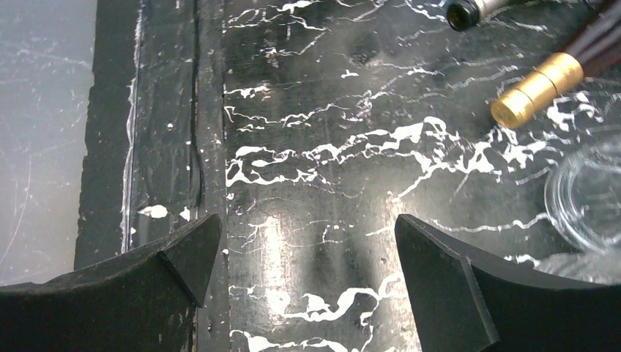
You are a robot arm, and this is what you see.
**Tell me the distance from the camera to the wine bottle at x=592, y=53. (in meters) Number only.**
0.244

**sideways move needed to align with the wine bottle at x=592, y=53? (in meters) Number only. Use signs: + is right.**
0.222

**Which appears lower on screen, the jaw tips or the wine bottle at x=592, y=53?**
the jaw tips

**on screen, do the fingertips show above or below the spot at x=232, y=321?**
above

